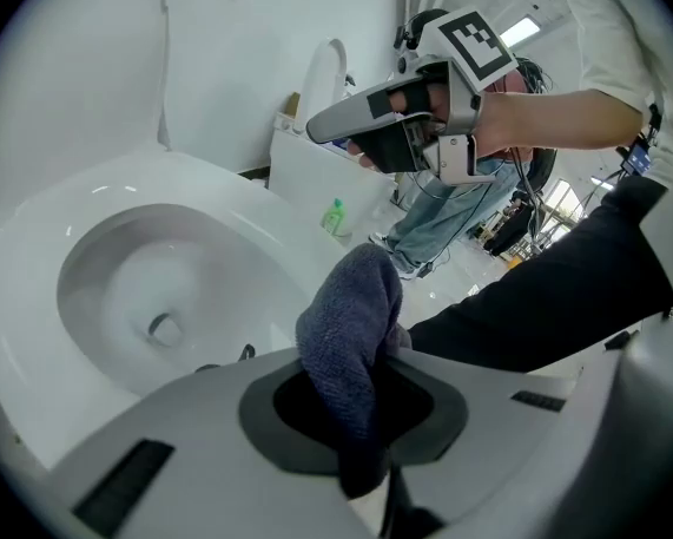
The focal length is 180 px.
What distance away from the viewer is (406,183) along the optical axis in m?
1.839

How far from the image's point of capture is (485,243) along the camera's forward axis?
2979 millimetres

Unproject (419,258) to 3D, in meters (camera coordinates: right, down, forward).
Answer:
(0.444, -0.054, 0.896)

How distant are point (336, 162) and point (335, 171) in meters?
0.045

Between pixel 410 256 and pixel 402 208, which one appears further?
pixel 402 208

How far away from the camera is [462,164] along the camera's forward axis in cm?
12.7

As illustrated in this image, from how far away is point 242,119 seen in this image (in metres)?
0.693

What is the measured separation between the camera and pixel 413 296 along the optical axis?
113.9cm

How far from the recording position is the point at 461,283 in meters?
1.551

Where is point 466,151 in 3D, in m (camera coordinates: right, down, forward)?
(0.116, -0.106, 0.117)

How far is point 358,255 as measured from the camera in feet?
0.339

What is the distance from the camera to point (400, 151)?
0.526 feet

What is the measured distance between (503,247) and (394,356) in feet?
13.515

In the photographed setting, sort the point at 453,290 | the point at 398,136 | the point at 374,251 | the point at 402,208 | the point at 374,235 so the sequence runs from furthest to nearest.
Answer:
1. the point at 402,208
2. the point at 453,290
3. the point at 374,235
4. the point at 398,136
5. the point at 374,251

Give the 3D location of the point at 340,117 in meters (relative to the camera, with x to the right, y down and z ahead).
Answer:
(0.001, -0.124, 0.117)

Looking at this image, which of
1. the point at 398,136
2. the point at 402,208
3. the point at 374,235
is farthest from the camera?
the point at 402,208

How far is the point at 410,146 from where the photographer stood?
152 mm

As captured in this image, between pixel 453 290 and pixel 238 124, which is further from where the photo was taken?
pixel 453 290

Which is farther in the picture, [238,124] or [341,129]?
[238,124]

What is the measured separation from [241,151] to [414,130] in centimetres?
109.8

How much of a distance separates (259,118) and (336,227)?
0.803 metres

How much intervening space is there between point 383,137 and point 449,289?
1.601 meters

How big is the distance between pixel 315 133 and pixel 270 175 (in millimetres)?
909
